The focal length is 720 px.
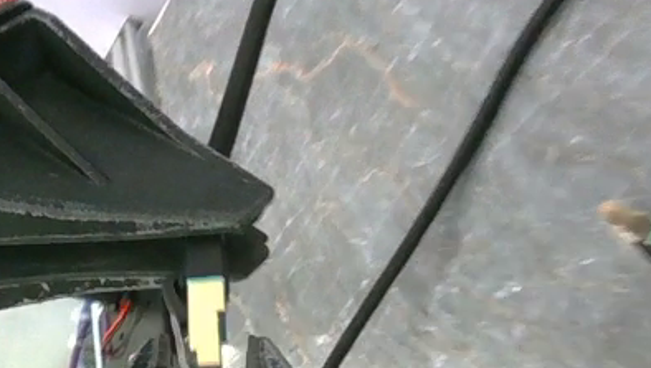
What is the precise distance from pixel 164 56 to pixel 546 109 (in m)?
0.405

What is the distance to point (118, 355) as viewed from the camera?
48.8 centimetres

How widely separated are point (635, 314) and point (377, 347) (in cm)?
11.2

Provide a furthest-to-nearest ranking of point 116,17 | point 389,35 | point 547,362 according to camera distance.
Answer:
point 116,17 → point 389,35 → point 547,362

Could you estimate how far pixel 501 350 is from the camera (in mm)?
269

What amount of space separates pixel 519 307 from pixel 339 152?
0.474 feet

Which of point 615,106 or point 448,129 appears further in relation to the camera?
point 448,129

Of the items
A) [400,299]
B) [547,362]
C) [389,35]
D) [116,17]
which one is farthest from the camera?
[116,17]

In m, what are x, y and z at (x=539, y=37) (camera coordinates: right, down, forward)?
(0.083, -0.057, 0.307)

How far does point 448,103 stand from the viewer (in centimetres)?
33.4

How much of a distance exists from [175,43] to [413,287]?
0.378m

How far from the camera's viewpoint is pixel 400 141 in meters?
0.350

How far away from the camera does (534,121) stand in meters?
0.294

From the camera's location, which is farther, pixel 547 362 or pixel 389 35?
pixel 389 35

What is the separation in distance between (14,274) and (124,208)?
0.104 ft

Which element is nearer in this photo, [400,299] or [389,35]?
[400,299]

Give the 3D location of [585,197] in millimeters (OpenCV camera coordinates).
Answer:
(89, 6, 266)

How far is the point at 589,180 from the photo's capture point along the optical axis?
268 millimetres

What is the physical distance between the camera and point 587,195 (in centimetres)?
26.5

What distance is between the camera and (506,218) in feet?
0.947

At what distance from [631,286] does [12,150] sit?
0.193 m

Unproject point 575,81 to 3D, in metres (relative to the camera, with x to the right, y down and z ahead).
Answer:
(0.091, -0.037, 0.287)

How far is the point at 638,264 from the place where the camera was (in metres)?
0.243
